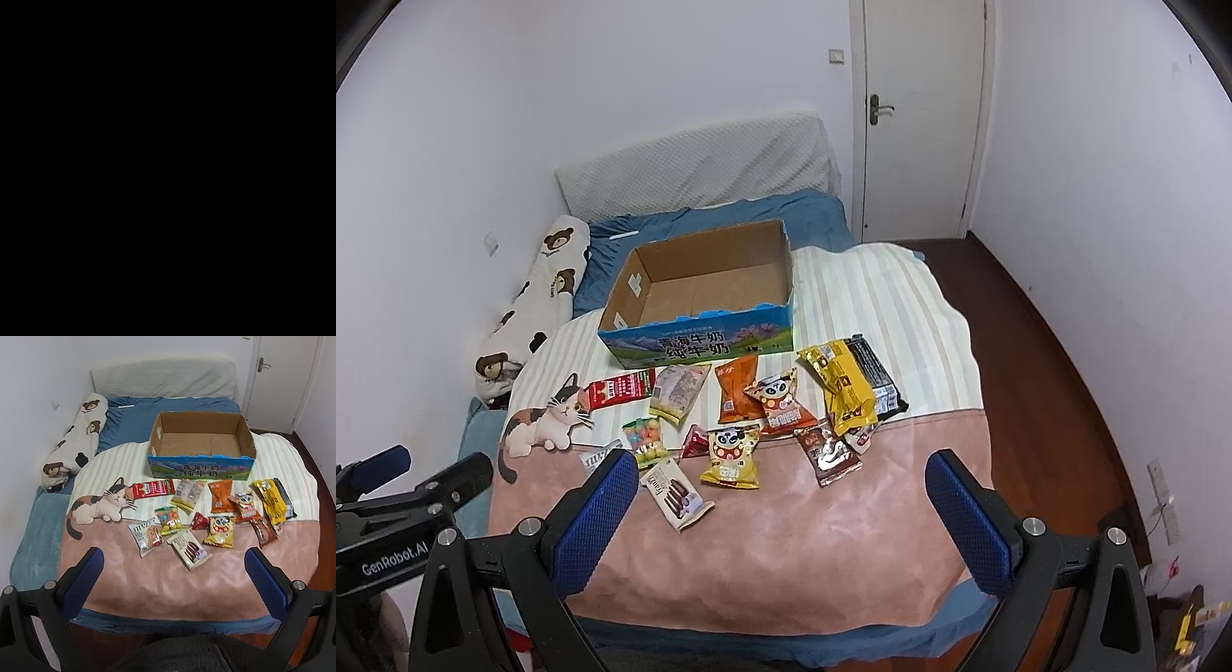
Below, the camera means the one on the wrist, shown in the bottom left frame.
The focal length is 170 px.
- The red packet seen at (153, 488) and the orange packet seen at (221, 496): distance (inches)?
- around 9.1 inches
- Please, the length of the white chocolate-biscuit packet seen at (190, 553) (inches)?
- around 4.6 inches
- Does the white chocolate-biscuit packet seen at (190, 553) have a width larger than 1.8 inches? Yes or no?
- yes
- Checking: how far is the white chocolate-biscuit packet seen at (190, 553) from the bear-print pillow seen at (78, 441) (inches)?
- around 42.1 inches
